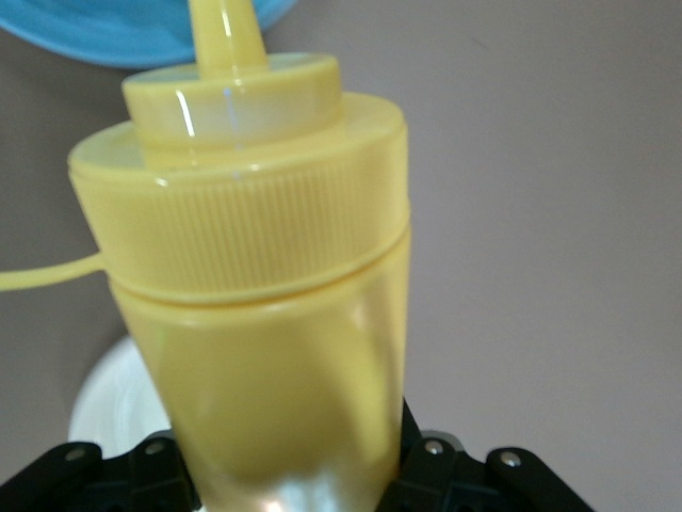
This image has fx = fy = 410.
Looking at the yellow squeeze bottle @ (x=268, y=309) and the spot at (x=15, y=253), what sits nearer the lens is the yellow squeeze bottle @ (x=268, y=309).
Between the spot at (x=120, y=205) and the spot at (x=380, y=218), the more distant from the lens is the spot at (x=380, y=218).
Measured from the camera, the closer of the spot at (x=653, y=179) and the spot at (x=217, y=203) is the spot at (x=217, y=203).
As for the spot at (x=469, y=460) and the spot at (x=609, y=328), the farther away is the spot at (x=609, y=328).
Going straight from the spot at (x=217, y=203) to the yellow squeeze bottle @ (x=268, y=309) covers 23mm.
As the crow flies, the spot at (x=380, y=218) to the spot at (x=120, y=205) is 56mm.
